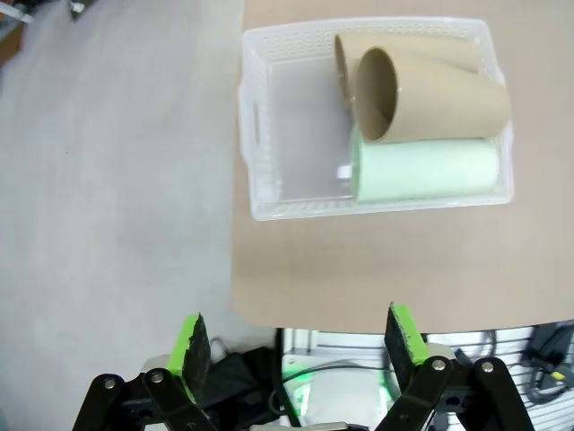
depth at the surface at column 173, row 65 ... 136.9 centimetres.
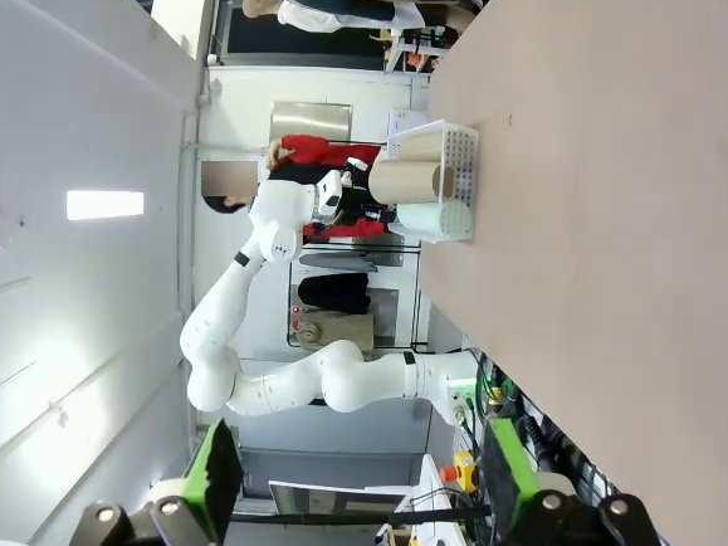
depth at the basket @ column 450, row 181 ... 75.7 centimetres.
